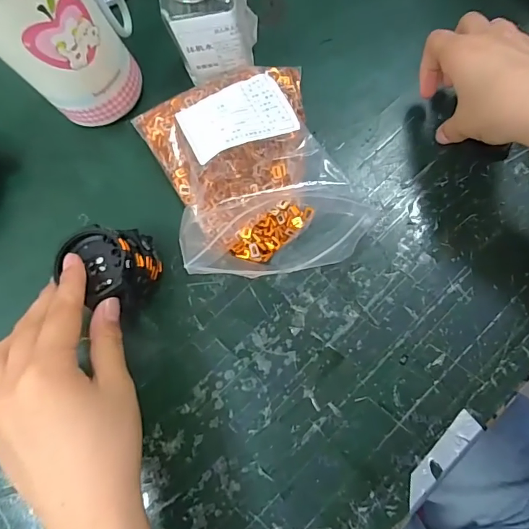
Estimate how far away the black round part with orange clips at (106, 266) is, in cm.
29.8
